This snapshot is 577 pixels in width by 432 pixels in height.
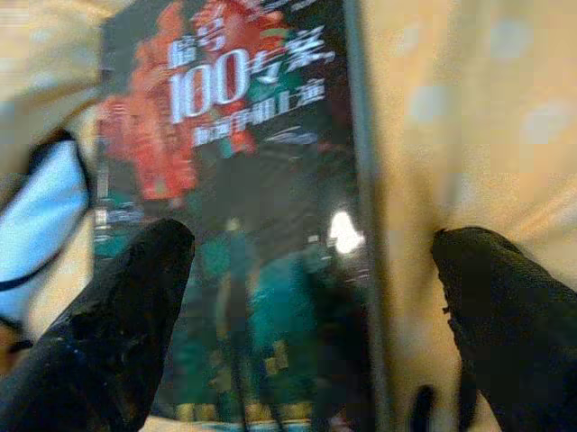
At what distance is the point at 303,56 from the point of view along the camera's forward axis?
0.133m

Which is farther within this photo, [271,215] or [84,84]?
[84,84]

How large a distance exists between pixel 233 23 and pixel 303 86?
52mm

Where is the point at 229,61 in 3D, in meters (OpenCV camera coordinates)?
(-0.024, -0.062, 0.152)

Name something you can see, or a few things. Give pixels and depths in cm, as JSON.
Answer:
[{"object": "book", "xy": [243, 225], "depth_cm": 13.6}]

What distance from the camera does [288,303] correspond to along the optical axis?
0.120 meters

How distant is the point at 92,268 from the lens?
184 mm

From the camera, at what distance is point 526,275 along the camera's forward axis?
7.0 cm

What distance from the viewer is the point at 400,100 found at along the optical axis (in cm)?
11.2

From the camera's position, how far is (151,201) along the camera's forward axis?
0.553 ft

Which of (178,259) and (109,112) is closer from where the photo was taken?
(178,259)

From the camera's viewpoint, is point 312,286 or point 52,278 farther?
point 52,278

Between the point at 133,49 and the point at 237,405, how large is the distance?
0.174 meters

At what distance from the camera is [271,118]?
136 millimetres

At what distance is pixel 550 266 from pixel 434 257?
2.7 centimetres

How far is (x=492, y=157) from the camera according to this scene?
0.314 feet

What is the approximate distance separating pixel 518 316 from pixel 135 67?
7.55 inches

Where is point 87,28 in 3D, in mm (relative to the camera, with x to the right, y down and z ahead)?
(-108, -99, 198)
